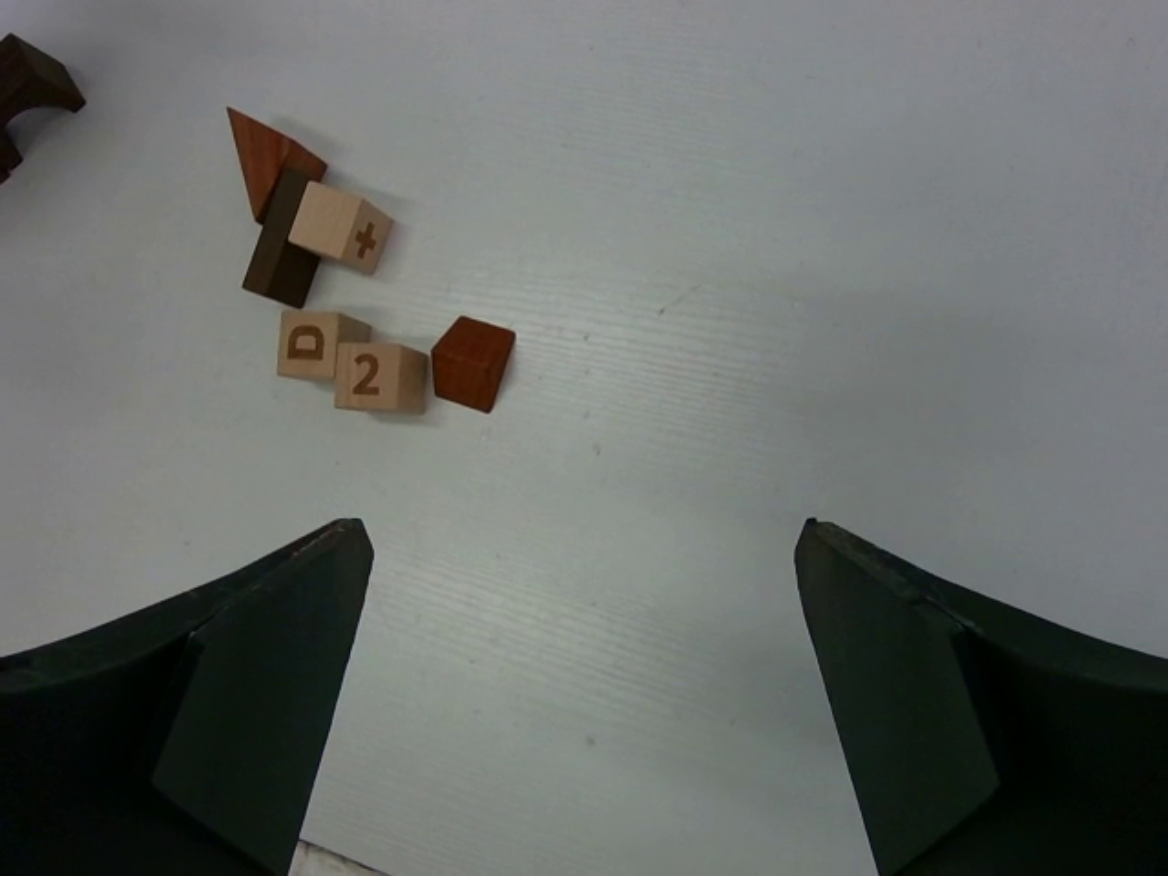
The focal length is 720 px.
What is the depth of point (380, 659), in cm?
34.2
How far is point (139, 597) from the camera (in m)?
0.370
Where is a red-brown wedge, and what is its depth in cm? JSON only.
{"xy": [258, 146], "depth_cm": 33.0}
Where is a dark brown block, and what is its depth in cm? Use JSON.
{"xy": [278, 256], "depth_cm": 32.7}
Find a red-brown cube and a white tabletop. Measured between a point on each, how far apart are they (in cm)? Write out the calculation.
Red-brown cube: pixel (473, 362), depth ≈ 31.6 cm
White tabletop: pixel (822, 276), depth ≈ 30.8 cm
Offset across the image ≈ 15.5 cm
Depth offset = 31.6 − 30.8 = 0.8 cm
Total distance = √(offset across the image² + depth offset²) = √(15.5² + 0.8²) = 15.5 cm
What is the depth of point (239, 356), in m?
0.362
